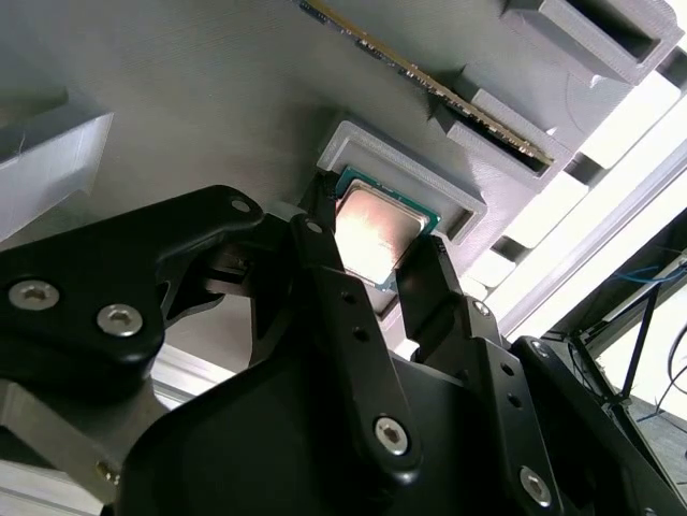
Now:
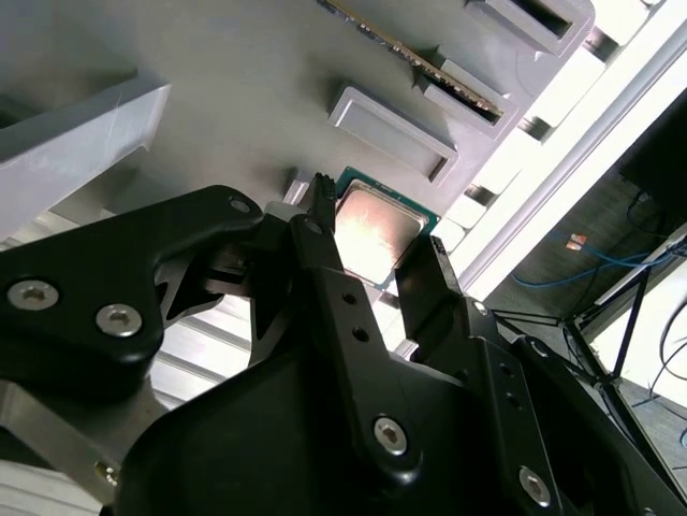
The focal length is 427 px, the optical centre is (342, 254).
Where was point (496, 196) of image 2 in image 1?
[528, 250]
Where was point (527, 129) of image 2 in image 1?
[570, 170]
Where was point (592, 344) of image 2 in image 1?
[597, 360]
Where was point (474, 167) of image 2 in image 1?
[506, 219]
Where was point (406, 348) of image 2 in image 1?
hidden
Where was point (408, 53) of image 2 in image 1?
[427, 80]
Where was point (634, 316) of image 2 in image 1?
[644, 330]
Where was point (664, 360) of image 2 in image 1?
[673, 377]
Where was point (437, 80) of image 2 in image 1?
[465, 116]
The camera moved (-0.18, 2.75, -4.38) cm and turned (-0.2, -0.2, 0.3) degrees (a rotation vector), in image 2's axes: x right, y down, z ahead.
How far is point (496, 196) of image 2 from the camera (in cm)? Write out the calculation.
Same point in image 1: (528, 250)
Lens distortion: small
Without the rotation = (528, 250) rotated by (0.2, 0.2, -0.3) degrees = (530, 248)
Parallax in y = 248 − 196 = 52 px
Pixels from centre = 248 − 254 = -6 px
Depth = (focal length × move down − pixels from centre × move ahead) / parallax = (427 × 2.75 − (-6) × (-4.38)) / 52 = (1174.25 − 26.28) / 52 = 1147.97 / 52 = 22.1 cm
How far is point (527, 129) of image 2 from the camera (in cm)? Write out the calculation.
Same point in image 1: (570, 170)
Lens distortion: small
Without the rotation = (570, 170) rotated by (0.2, 0.2, -0.3) degrees = (572, 167)
Parallax in x = 572 − 527 = 45 px
Pixels from centre = 572 − 342 = 230 px
Depth = (focal length × move right − pixels from centre × move ahead) / parallax = (427 × (-0.18) − 230 × (-4.38)) / 45 = (-76.86 − (-1007.4)) / 45 = 930.54 / 45 = 20.7 cm
